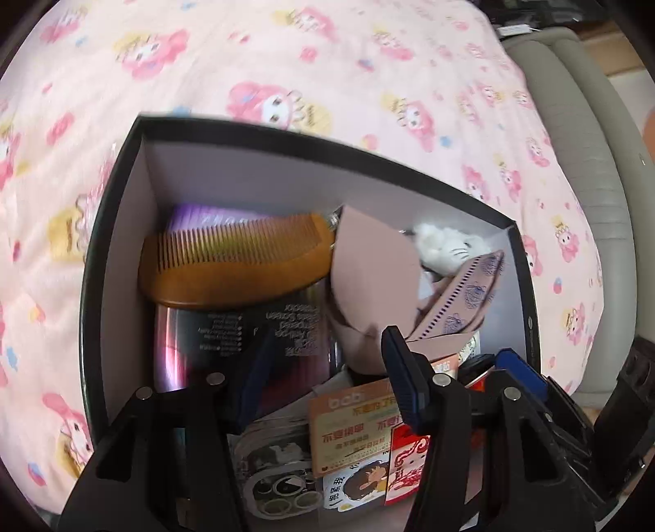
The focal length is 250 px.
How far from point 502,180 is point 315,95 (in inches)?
16.54

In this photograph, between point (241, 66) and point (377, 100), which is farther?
point (377, 100)

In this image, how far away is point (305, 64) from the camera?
233mm

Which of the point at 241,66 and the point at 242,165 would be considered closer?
the point at 242,165

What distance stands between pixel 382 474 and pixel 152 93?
388mm

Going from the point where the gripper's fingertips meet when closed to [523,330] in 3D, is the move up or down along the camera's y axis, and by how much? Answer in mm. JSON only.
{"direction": "down", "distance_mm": 29}

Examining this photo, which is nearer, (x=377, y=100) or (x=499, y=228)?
(x=499, y=228)

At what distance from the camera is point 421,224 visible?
0.213 metres

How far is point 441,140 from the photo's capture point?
339mm

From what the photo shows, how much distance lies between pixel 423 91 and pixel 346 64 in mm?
166

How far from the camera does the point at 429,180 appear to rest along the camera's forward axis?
166 millimetres

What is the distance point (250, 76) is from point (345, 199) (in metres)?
0.183

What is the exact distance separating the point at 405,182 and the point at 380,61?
11.81 inches

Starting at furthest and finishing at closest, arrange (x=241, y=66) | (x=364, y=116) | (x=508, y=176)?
1. (x=508, y=176)
2. (x=364, y=116)
3. (x=241, y=66)

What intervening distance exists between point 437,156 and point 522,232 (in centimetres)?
25.4

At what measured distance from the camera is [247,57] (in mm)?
199

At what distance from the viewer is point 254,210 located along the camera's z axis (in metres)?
0.174

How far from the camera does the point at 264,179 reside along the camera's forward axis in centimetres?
14.8

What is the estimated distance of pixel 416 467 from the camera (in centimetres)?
15.4

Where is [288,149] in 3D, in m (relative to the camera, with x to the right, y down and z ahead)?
(-0.020, -0.066, 0.129)

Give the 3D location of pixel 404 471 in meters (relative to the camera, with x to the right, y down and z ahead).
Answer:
(0.066, 0.168, 0.149)

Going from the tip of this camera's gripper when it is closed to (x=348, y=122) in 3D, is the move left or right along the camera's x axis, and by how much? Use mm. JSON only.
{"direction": "right", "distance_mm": 28}

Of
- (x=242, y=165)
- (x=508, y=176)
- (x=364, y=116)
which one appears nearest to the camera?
(x=242, y=165)

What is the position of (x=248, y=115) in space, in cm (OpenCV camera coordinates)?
(-7.3, -14.6, 20.2)

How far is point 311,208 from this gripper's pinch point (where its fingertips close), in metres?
0.092

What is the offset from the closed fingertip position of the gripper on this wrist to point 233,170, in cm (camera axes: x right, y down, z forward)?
(-5.4, -9.3, 0.5)

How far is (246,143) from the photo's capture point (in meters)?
0.120
